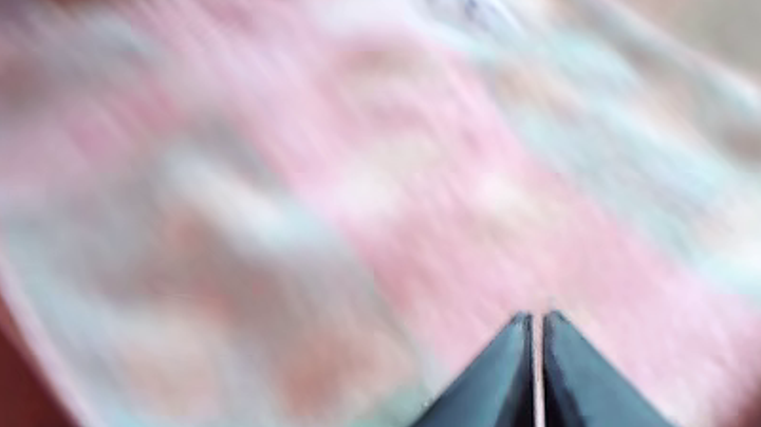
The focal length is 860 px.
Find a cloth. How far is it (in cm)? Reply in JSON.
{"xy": [260, 185], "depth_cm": 26.5}
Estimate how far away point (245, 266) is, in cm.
24.8
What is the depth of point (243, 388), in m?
0.23
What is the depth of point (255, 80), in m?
0.29
